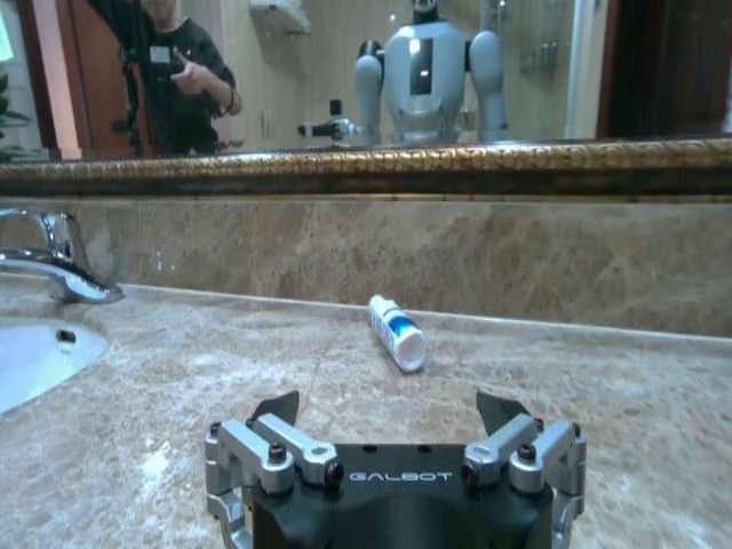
Say how far the point at (x=108, y=45) is from the point at (x=454, y=223). Answer in mm.
=> 2473
In this picture, how far from the camera is the point at (x=108, y=45)? Answer in mm.
=> 2122
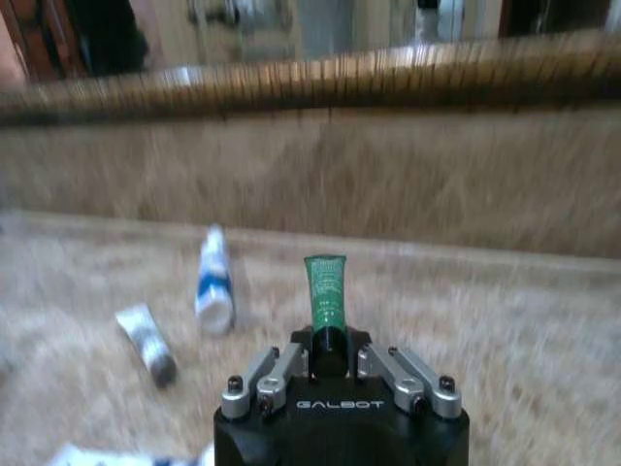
Say how far the point at (x=151, y=139) is from the point at (x=576, y=134). Answer in mm.
=> 526
In this picture, how far from the camera is the point at (x=518, y=335)? Answer in mm.
=> 293
